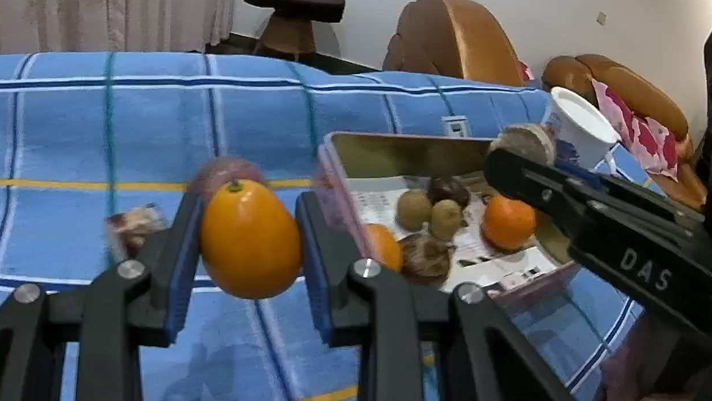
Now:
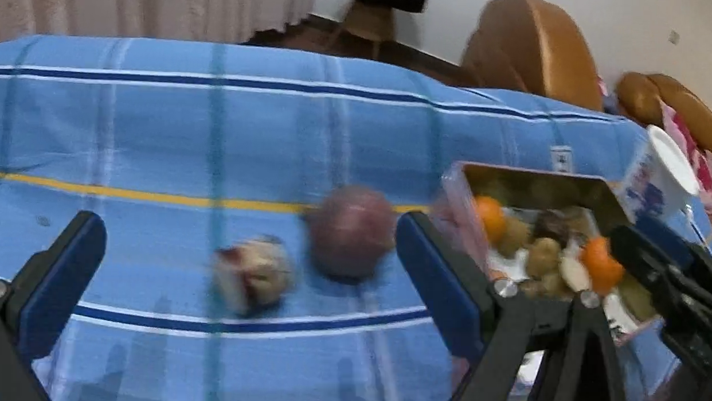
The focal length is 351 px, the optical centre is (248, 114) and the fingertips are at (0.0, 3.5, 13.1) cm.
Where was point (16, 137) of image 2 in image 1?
out of view
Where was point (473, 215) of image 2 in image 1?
[343, 176]
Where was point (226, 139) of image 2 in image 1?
[118, 130]
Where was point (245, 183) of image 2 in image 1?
[136, 168]
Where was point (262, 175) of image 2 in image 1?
[151, 160]
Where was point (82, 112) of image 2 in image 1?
out of view
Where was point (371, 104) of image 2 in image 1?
[246, 91]
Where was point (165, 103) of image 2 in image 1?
[66, 104]
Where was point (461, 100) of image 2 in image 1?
[339, 82]
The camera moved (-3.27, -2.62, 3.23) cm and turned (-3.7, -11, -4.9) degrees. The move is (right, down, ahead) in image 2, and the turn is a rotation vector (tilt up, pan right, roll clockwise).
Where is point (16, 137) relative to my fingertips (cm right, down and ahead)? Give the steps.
In image 1: out of view, so can't triangulate
Estimated depth ≈ 21.1 cm
Right of the camera ≈ -16.6 cm
Down from the camera ≈ 1.6 cm
Offset = (right, down, depth) − fingertips = (-16.6, 1.6, 21.1) − (0.0, 3.5, 13.1) = (-16.6, -1.9, 8.0) cm
Between the fingers? no
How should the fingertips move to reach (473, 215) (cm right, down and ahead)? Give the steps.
In image 1: (343, 176)
Lens distortion: too large to triangulate
Estimated depth ≈ 16.0 cm
Right of the camera ≈ 12.4 cm
Down from the camera ≈ 5.6 cm
Offset = (right, down, depth) − fingertips = (12.4, 5.6, 16.0) − (0.0, 3.5, 13.1) = (12.4, 2.1, 2.9) cm
Between the fingers? no
